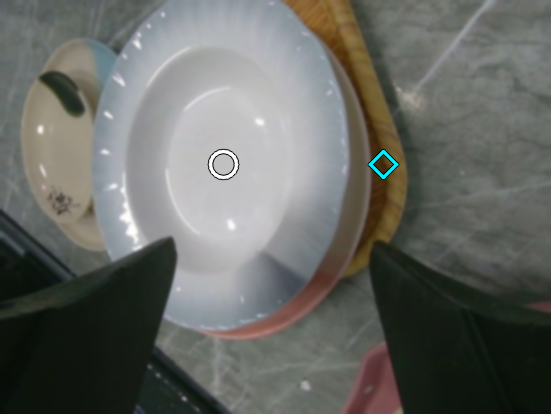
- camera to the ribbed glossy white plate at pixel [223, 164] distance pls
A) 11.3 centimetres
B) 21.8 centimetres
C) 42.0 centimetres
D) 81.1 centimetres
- B
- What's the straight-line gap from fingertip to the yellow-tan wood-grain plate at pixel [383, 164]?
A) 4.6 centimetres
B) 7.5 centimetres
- B
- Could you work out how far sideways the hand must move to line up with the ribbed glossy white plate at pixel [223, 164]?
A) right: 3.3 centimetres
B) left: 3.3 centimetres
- B
